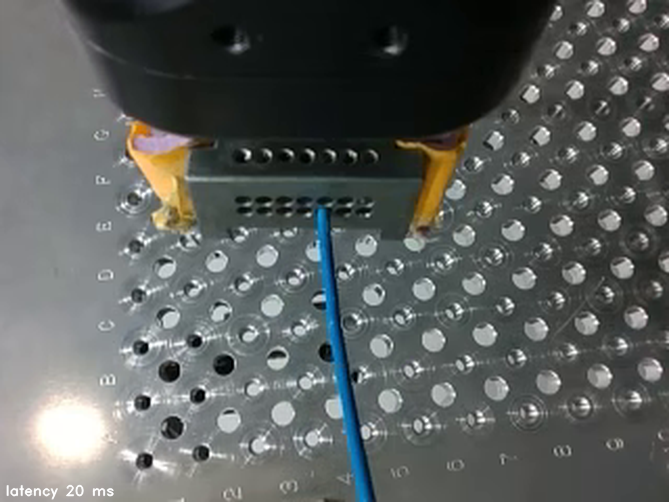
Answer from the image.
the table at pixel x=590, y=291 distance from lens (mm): 257
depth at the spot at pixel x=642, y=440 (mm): 243
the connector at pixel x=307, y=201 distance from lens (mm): 116
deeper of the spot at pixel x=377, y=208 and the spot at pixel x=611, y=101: spot at pixel x=611, y=101
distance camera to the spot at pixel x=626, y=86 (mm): 283
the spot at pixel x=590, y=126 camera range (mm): 278
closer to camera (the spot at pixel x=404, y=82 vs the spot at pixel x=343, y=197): spot at pixel x=404, y=82
